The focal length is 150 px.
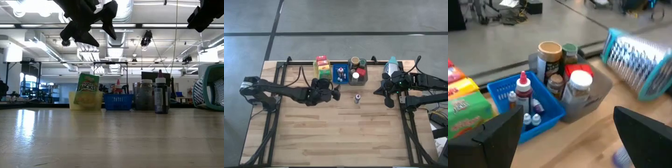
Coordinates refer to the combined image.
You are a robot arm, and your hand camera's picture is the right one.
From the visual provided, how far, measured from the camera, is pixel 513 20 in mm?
2687

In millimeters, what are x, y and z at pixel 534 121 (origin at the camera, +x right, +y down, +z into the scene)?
(-52, 76, 304)

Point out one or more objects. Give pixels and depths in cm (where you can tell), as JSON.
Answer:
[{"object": "white-lidded jar", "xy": [578, 84], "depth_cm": 29.4}, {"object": "red box", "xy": [570, 68]}, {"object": "blue mesh tray", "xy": [546, 113]}, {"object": "grey tray", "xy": [592, 101], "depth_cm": 33.6}, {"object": "brown cup-shaped tub", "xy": [549, 59], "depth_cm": 36.1}, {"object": "red nozzle cap", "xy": [523, 78], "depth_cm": 28.5}]

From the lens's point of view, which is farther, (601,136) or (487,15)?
(487,15)

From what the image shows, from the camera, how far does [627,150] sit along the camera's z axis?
92 mm

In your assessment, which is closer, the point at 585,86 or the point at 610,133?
the point at 585,86

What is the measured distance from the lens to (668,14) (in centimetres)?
404.9

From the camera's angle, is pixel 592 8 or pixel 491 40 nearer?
pixel 491 40

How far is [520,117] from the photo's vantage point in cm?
9.9

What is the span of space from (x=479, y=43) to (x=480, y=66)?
55.3cm

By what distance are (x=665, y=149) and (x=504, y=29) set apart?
9.041 feet

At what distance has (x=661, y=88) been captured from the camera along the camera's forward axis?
1.429 feet

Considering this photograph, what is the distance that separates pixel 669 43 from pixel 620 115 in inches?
139.12

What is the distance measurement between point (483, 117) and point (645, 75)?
385mm

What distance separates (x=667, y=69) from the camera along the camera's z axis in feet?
1.288

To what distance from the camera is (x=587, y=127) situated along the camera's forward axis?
0.355m

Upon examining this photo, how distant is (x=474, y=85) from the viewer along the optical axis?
234 mm

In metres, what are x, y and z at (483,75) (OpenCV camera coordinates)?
(-0.837, -0.089, 1.618)
